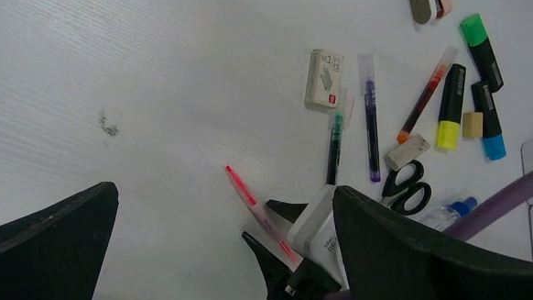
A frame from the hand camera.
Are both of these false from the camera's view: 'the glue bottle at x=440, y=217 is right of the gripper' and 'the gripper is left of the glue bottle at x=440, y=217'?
No.
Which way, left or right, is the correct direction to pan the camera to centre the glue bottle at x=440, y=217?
Right.
